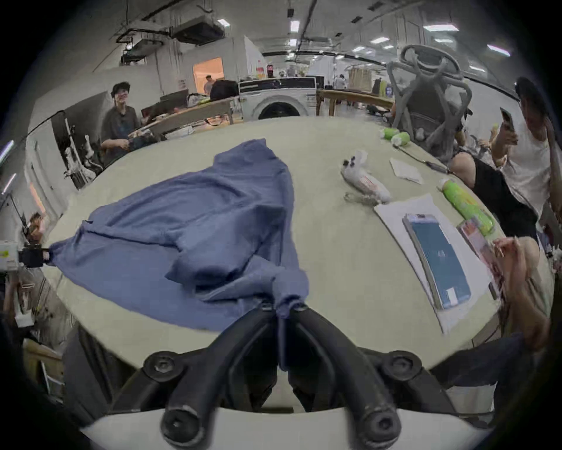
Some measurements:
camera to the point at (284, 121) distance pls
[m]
0.78 meters

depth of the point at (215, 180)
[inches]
12 inches

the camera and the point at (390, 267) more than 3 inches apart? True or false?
True

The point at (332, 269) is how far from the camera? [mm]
180 millimeters

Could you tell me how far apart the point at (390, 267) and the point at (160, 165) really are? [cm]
70 centimeters

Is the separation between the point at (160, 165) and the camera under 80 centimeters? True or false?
True

